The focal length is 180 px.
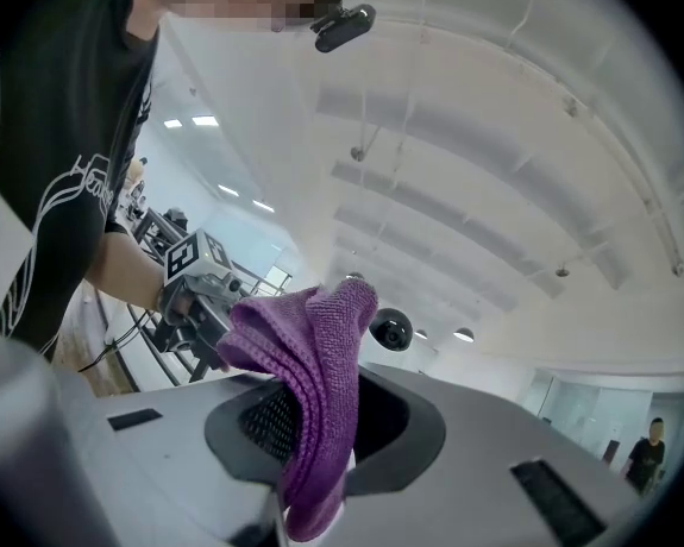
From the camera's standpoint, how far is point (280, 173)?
8.524 ft

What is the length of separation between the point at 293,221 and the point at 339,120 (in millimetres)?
2192

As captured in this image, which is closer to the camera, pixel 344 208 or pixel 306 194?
pixel 306 194

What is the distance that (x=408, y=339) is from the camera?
22.2 cm

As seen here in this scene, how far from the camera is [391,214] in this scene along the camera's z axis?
4.083 metres

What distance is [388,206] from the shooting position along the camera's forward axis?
3.903 m

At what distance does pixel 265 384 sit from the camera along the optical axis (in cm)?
7.6

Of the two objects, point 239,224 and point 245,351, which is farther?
point 239,224

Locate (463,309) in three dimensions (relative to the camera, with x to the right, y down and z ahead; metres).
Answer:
(4.007, 1.182, 5.317)

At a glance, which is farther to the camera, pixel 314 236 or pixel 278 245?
pixel 278 245

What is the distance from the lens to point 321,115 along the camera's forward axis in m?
2.315

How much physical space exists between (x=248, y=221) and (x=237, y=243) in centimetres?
100.7

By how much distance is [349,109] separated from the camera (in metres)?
2.069

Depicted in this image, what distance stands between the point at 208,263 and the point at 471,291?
5869 millimetres

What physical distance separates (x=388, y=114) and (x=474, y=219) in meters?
2.405

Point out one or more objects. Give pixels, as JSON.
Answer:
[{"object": "cloth", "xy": [312, 377]}]

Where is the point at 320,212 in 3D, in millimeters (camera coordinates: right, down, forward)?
(-556, -1629, 4604)

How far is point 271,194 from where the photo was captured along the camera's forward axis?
275.0cm
